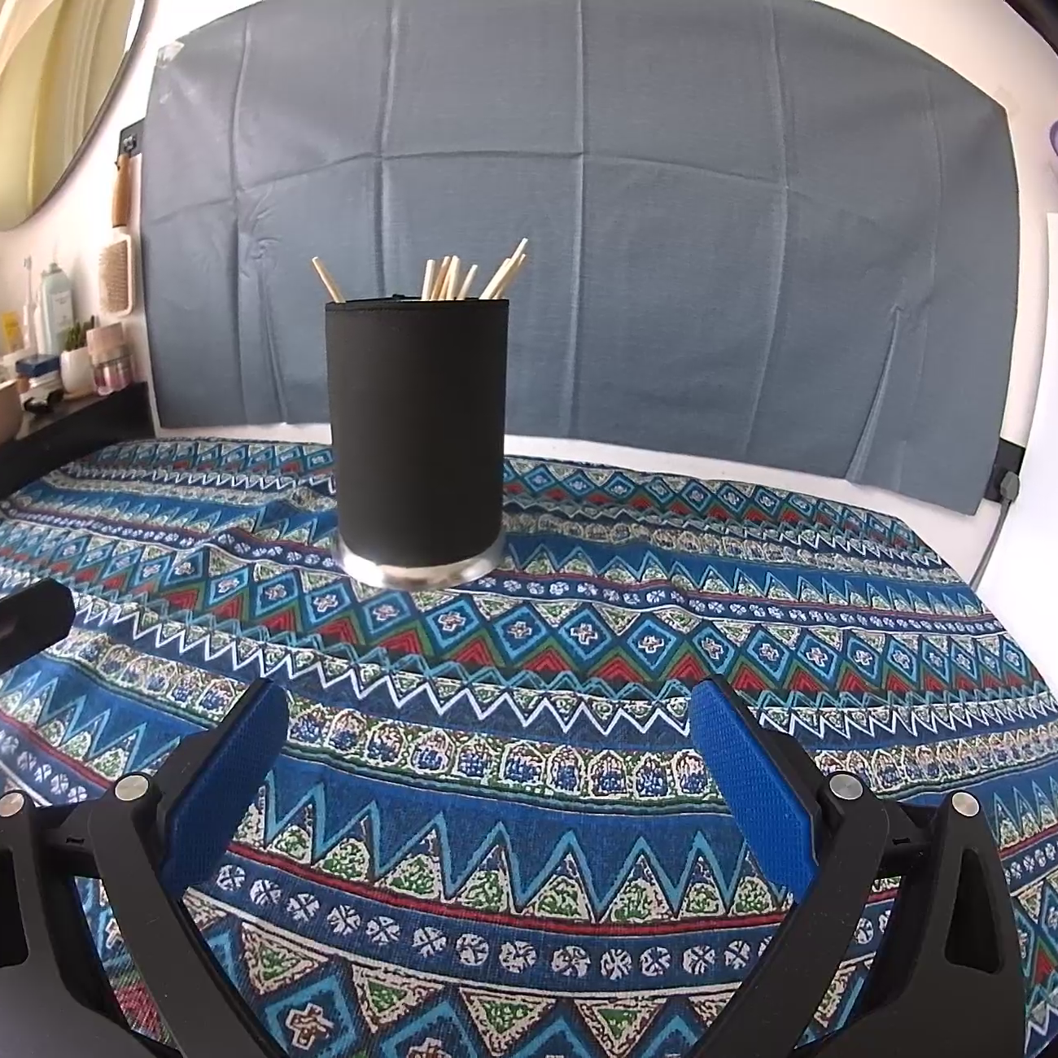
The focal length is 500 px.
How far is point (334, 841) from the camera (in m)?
0.153
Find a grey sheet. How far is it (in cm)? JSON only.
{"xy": [766, 207], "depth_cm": 35.6}
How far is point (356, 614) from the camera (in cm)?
27.4
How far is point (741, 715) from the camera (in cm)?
8.7
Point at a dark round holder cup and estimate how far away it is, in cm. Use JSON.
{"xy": [417, 373], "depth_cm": 24.5}
